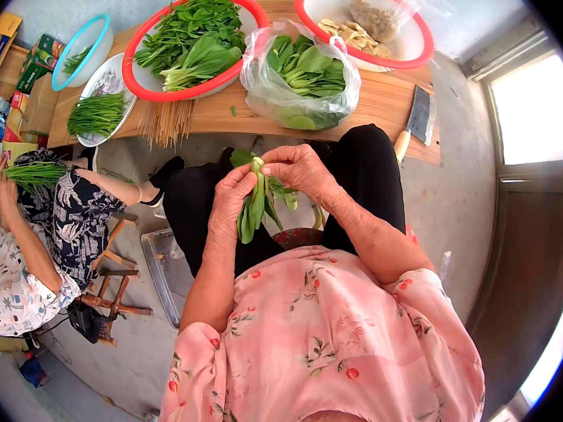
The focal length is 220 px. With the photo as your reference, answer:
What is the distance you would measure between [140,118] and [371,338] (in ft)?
2.331

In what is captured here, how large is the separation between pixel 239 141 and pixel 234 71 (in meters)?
0.396

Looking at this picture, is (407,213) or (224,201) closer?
(224,201)

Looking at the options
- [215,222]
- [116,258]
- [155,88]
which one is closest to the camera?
[215,222]

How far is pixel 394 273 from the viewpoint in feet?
0.914

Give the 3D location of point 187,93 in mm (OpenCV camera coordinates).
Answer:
(-184, -236, 358)

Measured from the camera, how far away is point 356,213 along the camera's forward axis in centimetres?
29.6

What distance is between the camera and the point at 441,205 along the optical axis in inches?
29.07

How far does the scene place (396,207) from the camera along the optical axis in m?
0.327

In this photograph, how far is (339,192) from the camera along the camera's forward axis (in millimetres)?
295

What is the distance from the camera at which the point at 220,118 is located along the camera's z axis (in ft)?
1.578

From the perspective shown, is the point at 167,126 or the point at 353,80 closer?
the point at 353,80

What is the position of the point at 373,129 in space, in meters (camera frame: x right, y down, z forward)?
(0.161, -0.141, 0.333)

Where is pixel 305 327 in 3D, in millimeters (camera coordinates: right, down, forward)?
(32, 144, 238)

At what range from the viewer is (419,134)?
0.444m

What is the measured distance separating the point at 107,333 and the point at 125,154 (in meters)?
0.791

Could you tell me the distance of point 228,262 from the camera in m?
0.336

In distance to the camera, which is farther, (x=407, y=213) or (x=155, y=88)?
(x=407, y=213)

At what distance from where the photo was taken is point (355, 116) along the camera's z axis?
0.463 m

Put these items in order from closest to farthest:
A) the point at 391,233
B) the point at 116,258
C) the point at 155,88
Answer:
1. the point at 391,233
2. the point at 155,88
3. the point at 116,258

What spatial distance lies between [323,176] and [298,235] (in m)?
0.235

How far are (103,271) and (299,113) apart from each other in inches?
46.13

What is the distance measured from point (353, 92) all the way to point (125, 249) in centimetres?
107.3
